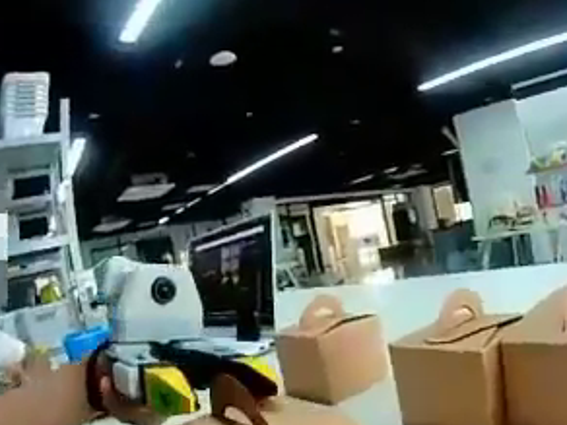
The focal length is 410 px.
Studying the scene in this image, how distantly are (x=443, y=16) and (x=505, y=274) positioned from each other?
2.79 metres

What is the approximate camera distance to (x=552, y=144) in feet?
11.07

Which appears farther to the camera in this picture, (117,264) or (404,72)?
(404,72)

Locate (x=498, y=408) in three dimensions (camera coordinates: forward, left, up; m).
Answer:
(0.240, -0.154, -0.141)

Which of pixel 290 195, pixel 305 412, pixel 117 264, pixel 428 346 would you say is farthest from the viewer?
pixel 290 195

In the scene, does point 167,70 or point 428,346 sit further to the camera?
point 167,70

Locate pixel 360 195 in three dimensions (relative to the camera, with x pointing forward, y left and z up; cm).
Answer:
(513.3, -97.1, 23.1)

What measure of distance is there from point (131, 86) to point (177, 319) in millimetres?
3643

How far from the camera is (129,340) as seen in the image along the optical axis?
29.8cm

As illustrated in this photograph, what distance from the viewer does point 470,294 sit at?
31.8 centimetres

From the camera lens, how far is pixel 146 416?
0.29m

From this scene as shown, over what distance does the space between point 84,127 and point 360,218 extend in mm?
3458

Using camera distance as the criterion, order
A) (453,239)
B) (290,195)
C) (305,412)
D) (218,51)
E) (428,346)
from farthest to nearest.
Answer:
(290,195) > (453,239) > (218,51) > (428,346) > (305,412)

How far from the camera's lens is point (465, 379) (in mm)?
255

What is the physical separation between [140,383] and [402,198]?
5.13m

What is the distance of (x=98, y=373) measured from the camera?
317mm

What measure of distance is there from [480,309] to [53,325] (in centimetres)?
216.1

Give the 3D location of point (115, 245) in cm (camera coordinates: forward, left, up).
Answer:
(566.1, 250.1, -40.8)

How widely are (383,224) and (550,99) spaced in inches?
100.31

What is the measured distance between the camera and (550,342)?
0.21 metres

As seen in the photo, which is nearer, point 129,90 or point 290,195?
point 129,90

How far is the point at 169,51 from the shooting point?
121.89 inches

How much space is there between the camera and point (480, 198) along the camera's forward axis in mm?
4643
